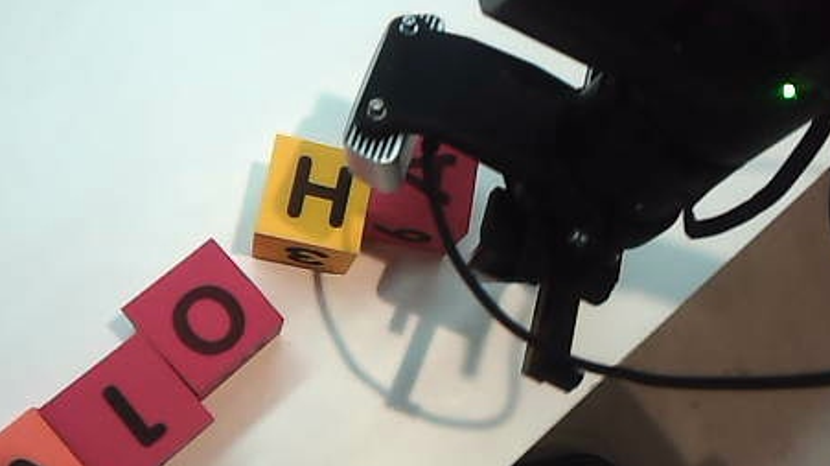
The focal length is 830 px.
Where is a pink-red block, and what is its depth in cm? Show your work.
Pixel: (201, 315)
Endpoints: (166, 273), (243, 362)
Size in the image = √((243 - 166)² + (362 - 273)²) = 118 px
Physical size ≈ 5.3 cm
Depth = focal length × physical size / size in the image = 830 × 5.3 / 118 = 37.3 cm
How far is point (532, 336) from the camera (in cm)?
31.3
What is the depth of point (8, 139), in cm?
42.5
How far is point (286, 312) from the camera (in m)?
0.434
